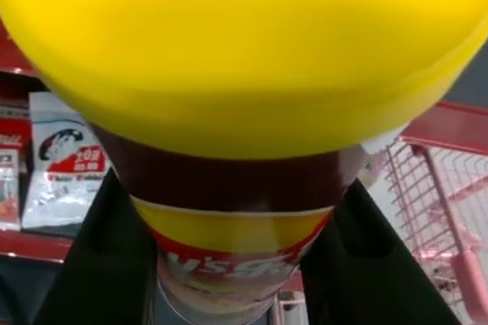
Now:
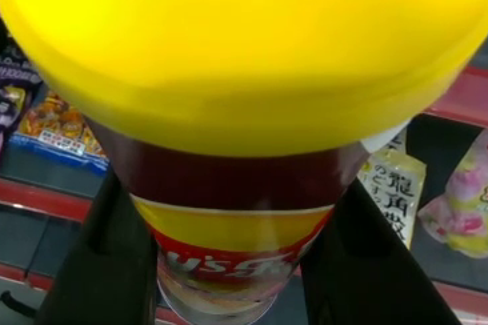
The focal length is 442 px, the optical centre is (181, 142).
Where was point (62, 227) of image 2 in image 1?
out of view
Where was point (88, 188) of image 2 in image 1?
out of view
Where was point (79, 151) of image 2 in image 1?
out of view
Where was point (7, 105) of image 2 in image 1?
out of view
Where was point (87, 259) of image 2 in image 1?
on the gripper
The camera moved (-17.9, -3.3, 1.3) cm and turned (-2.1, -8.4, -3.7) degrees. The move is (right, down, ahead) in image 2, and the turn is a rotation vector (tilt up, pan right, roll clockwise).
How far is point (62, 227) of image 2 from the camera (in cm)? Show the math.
Match in image 1: out of view, so can't triangulate
Depth by eye ≈ 103.9 cm
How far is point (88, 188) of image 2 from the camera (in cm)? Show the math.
Match in image 1: out of view, so can't triangulate
Depth by eye ≈ 67.3 cm
